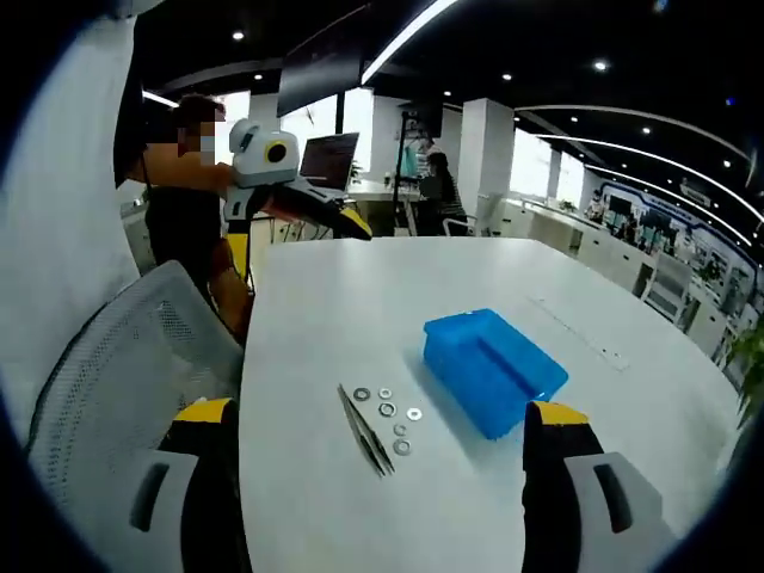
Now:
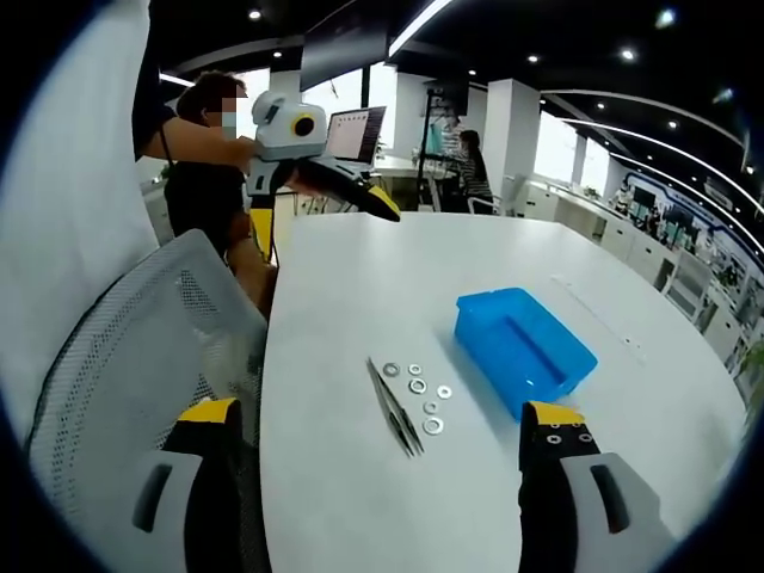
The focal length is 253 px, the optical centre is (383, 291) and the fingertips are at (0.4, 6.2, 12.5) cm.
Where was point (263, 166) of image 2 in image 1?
[239, 192]
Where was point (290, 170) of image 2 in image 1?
[266, 195]
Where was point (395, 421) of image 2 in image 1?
[366, 443]
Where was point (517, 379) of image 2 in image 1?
[487, 397]
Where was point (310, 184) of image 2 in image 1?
[286, 209]
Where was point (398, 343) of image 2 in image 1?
[368, 367]
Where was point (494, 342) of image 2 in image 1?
[463, 362]
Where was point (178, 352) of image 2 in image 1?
[158, 379]
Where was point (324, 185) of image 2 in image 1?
[299, 210]
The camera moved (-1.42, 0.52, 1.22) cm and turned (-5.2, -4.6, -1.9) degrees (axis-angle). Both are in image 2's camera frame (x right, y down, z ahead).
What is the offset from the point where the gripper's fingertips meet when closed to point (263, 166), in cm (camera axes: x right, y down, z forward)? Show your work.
Same point in image 1: (239, 192)
Lens distortion: too large to triangulate
Depth by eye ≈ 22.7 cm
Right of the camera ≈ -13.0 cm
Down from the camera ≈ -13.6 cm
Offset = (right, down, depth) - fingertips = (-13.0, -13.6, 22.7) - (0.4, 6.2, 12.5) = (-13.4, -19.8, 10.2) cm
Between the fingers? no
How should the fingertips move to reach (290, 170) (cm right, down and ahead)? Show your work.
Same point in image 1: (266, 195)
Lens distortion: too large to triangulate
Depth by eye ≈ 25.2 cm
Right of the camera ≈ -10.6 cm
Down from the camera ≈ -13.9 cm
Offset = (right, down, depth) - fingertips = (-10.6, -13.9, 25.2) - (0.4, 6.2, 12.5) = (-11.0, -20.1, 12.7) cm
Between the fingers? no
